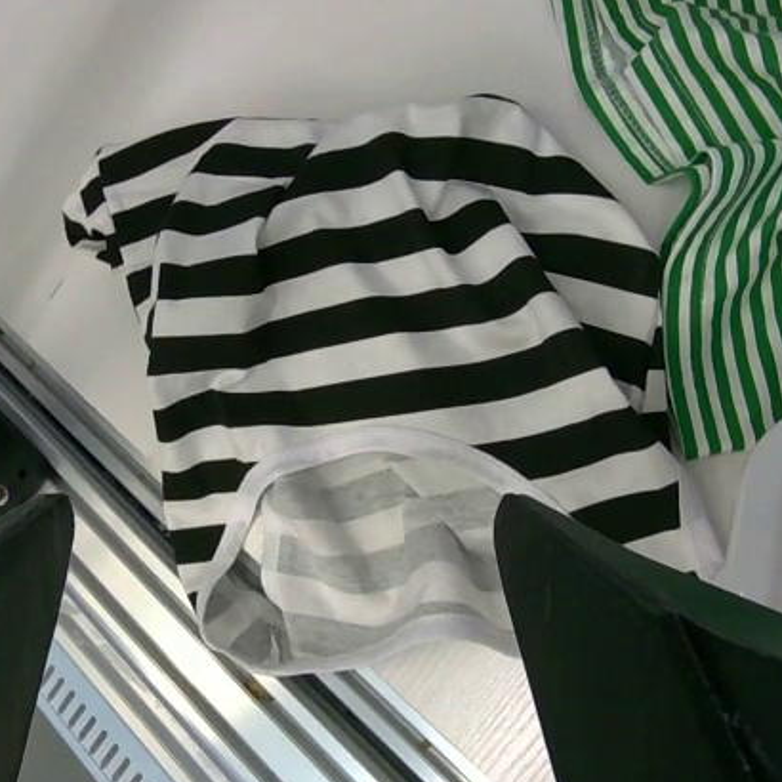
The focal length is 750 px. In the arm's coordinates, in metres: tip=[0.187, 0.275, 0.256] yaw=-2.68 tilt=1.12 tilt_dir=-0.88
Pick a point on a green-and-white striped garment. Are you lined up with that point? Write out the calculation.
Green-and-white striped garment: pixel (733, 65)
Spot straight below the gripper: (500, 543)
Error right in the picture: about 0.119 m
Error up in the picture: about 0.200 m
Picture right, in the arm's axes = (cos(yaw), sin(yaw)) = (cos(-2.68), sin(-2.68)) = (-0.895, -0.445)
Picture up, in the arm's axes = (-sin(yaw), cos(yaw)) = (0.445, -0.895)
Move = error right * picture right + error up * picture up = 0.119 * (-0.895, -0.445) + 0.200 * (0.445, -0.895) = (-0.018, -0.232) m
Target = tip + move = (0.187, 0.275) + (-0.018, -0.232) = (0.169, 0.043) m
Distance to move = sqrt((-0.018)^2 + (-0.232)^2) = 0.233 m
Lined up (within 0.02 m)? 0.233 >= 0.02, so no
